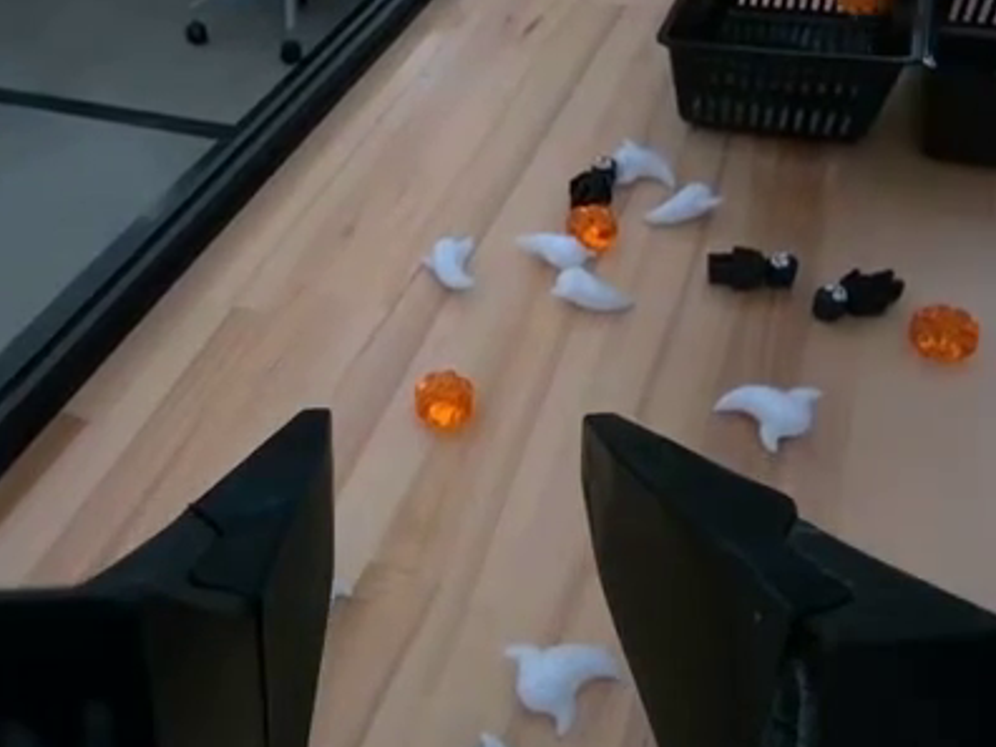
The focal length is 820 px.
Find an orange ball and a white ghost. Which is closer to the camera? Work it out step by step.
Orange ball: pixel (944, 330), depth ≈ 30.1 cm
White ghost: pixel (562, 667), depth ≈ 23.7 cm
Compare the depths: 23.7 < 30.1
Closer to the camera: white ghost
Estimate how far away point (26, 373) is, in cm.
33.8
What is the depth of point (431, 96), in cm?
48.0
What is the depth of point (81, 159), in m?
2.15
